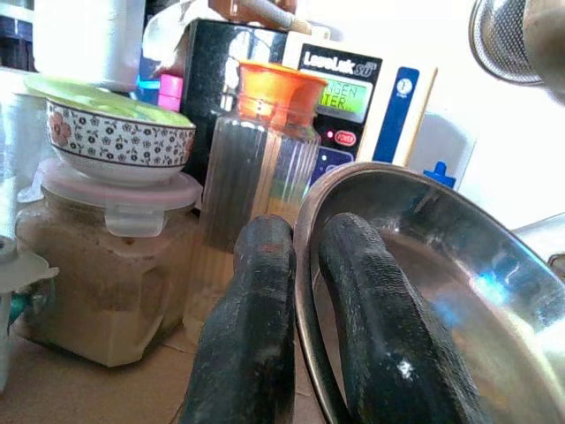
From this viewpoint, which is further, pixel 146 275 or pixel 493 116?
pixel 493 116

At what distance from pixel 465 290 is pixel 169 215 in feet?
0.668

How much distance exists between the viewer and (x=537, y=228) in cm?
48.4

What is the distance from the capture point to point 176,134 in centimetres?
25.1

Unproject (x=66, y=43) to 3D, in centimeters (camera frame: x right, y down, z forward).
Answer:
(-23.2, -17.9, 37.2)

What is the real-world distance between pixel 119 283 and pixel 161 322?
64mm

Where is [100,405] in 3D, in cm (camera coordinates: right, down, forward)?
(-13.0, 13.5, 24.6)

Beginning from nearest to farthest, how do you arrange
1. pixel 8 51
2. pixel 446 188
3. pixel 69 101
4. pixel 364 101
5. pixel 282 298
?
pixel 282 298 → pixel 446 188 → pixel 69 101 → pixel 364 101 → pixel 8 51

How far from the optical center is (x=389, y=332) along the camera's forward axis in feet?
0.191

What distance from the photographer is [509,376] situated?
17.7cm

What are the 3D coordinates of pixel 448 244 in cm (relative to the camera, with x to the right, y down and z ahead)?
(9.2, 1.8, 19.9)

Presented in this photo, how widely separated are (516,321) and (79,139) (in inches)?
11.06

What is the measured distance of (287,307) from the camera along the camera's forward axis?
0.065 m

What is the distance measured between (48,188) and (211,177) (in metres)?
0.112

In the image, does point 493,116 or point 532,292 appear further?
point 493,116

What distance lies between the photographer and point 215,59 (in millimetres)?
350

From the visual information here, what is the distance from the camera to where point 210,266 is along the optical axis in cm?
30.2

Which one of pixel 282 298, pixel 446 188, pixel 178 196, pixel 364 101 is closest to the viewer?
pixel 282 298

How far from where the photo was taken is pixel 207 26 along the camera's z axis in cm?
34.6

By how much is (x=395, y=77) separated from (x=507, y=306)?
0.665ft

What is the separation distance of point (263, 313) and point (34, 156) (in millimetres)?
267

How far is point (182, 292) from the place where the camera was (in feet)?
1.001

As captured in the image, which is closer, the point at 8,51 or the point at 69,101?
the point at 69,101
